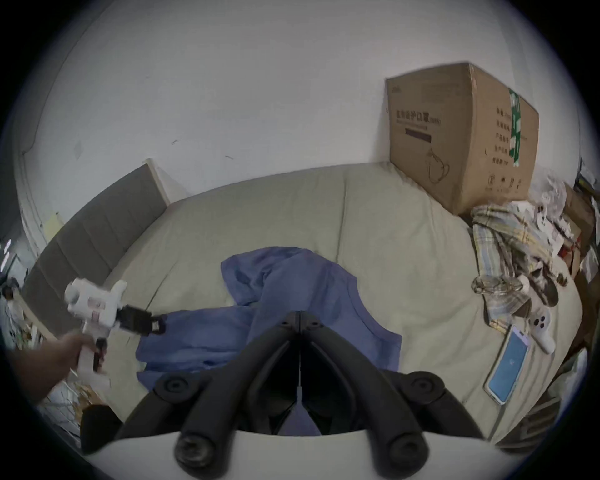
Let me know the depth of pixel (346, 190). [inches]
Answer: 25.2 inches
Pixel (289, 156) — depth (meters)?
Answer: 0.910 meters
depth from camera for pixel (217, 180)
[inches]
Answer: 39.0 inches
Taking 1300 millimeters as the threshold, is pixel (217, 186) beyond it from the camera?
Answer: no
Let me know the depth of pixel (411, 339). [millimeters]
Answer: 218 millimeters
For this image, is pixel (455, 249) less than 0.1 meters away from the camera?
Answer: no
